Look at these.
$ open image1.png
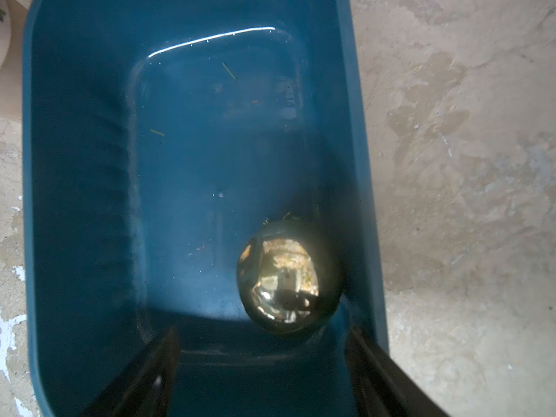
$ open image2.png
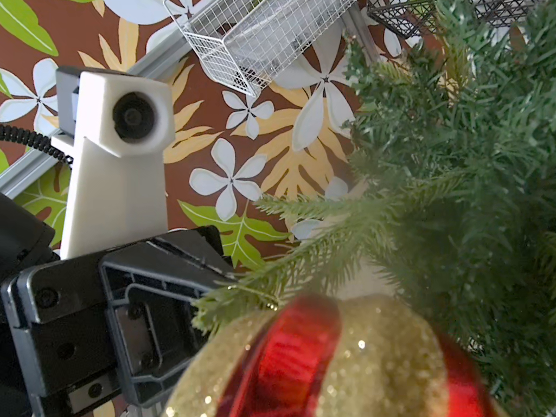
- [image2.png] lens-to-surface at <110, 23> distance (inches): 23
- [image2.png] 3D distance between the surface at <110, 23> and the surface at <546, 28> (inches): 23
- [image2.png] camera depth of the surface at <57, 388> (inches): 6
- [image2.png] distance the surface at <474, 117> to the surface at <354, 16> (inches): 25
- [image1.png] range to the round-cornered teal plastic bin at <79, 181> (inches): 5
